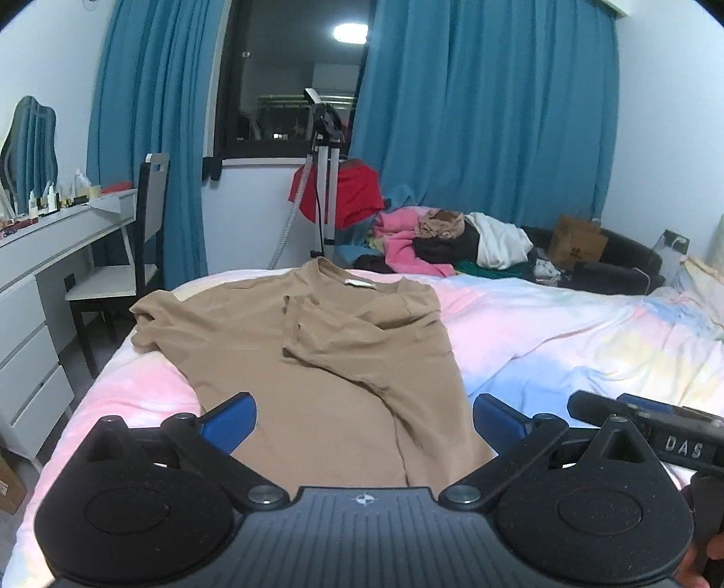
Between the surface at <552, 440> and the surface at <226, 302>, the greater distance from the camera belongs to the surface at <226, 302>.
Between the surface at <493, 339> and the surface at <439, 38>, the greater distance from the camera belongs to the surface at <439, 38>.
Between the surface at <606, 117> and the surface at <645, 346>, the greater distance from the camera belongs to the surface at <606, 117>.
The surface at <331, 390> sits 39.0 cm from the camera.
